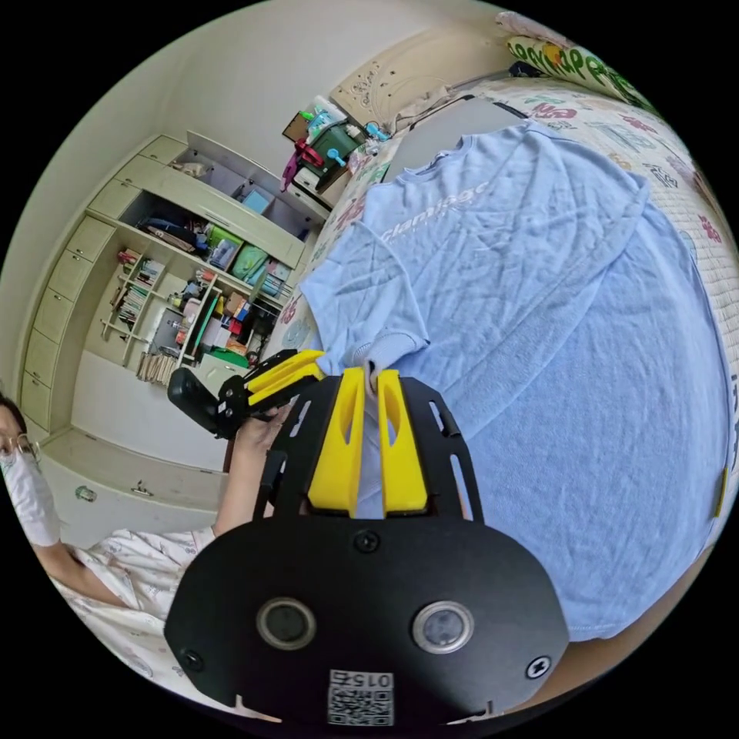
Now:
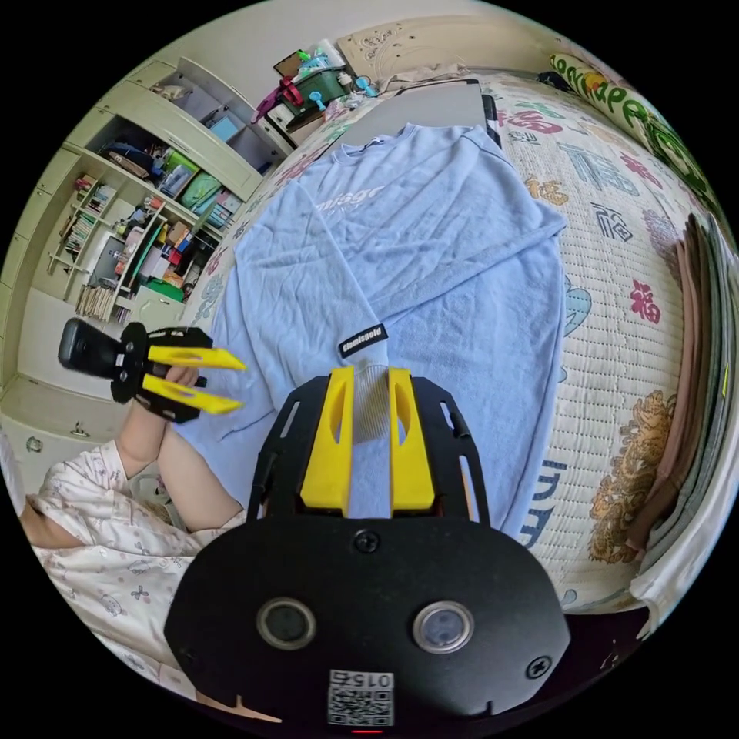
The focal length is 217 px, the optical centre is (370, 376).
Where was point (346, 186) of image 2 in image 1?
[440, 193]
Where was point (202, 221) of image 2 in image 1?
[257, 290]
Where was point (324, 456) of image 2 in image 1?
moved
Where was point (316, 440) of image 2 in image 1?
moved
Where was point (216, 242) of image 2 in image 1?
[275, 308]
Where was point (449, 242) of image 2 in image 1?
[596, 207]
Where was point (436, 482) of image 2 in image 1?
on the gripper
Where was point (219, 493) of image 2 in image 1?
hidden
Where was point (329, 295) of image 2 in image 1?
[505, 274]
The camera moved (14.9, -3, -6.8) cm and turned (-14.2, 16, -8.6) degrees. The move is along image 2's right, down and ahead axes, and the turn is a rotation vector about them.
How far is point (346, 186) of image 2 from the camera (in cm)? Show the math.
In image 1: (440, 193)
Lens distortion: too large to triangulate
Estimated depth ≈ 30.9 cm
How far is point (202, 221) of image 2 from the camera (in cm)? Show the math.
In image 1: (257, 290)
Lens distortion: too large to triangulate
Estimated depth ≈ 125.6 cm
